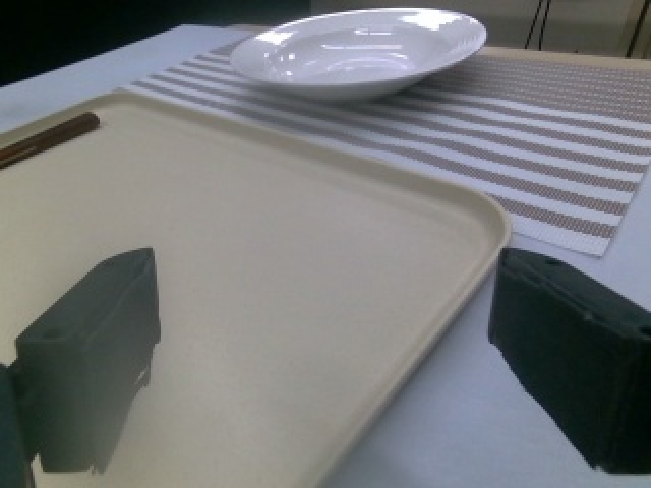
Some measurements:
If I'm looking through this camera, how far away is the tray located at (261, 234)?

8.9 inches.

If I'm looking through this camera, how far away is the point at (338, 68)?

16.1 inches.

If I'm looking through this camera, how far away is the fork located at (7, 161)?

12.3 inches.

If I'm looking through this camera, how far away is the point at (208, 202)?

10.0 inches.

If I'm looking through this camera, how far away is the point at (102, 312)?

2.7 inches.

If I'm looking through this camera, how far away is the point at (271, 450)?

5.4 inches.

